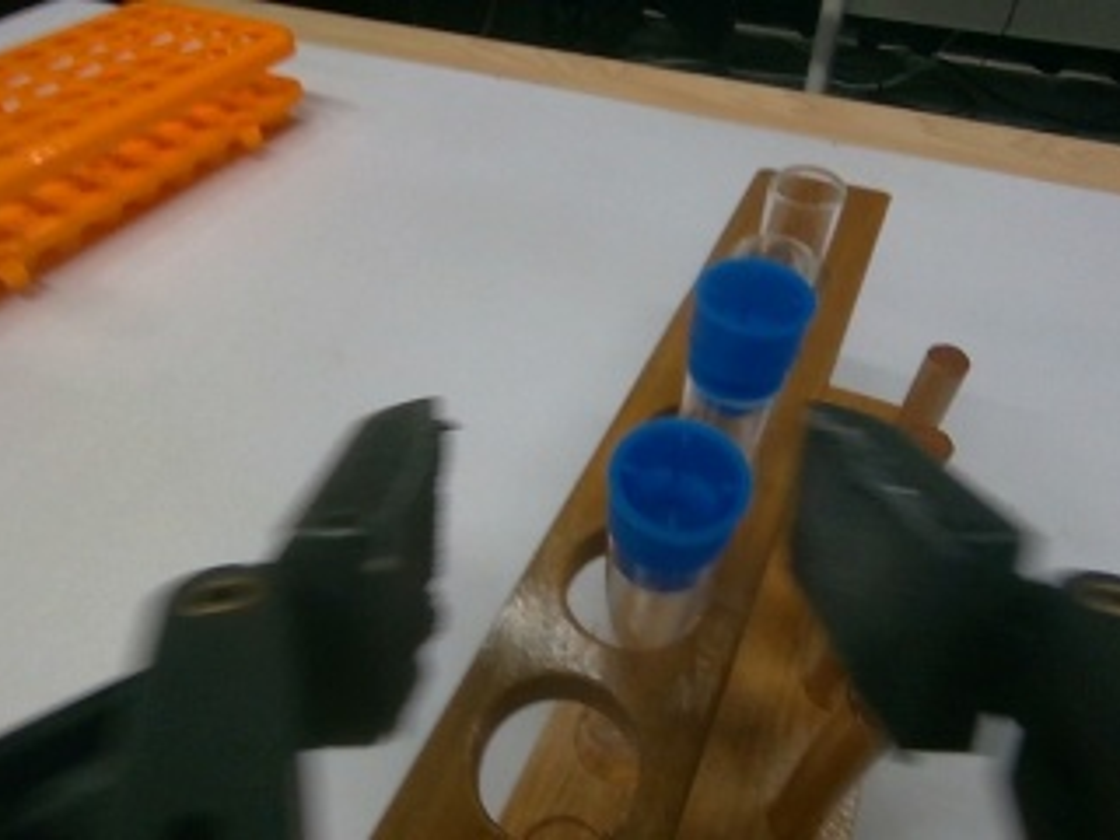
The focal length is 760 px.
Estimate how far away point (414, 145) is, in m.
0.40
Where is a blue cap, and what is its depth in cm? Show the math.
Position in the image: (680, 467)
Opposite edges: (610, 505), (747, 505)
Span in the image = 747 - 610 = 137 px
Actual span: about 1.5 cm
Distance = focal length * actual span / span in the image = 760 * 1.5 / 137 = 8.3 cm
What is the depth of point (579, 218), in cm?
34.6
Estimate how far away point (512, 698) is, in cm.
11.1
